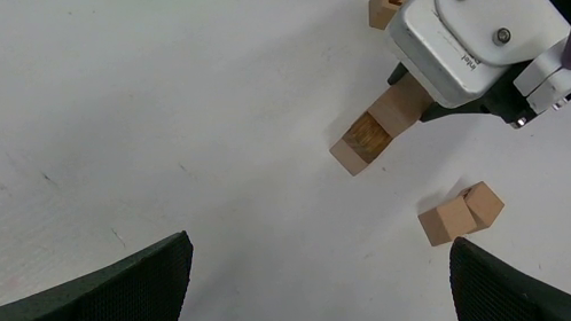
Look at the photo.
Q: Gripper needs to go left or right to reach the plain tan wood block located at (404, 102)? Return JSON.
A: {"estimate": "right"}
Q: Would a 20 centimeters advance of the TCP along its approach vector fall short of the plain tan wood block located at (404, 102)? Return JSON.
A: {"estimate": false}
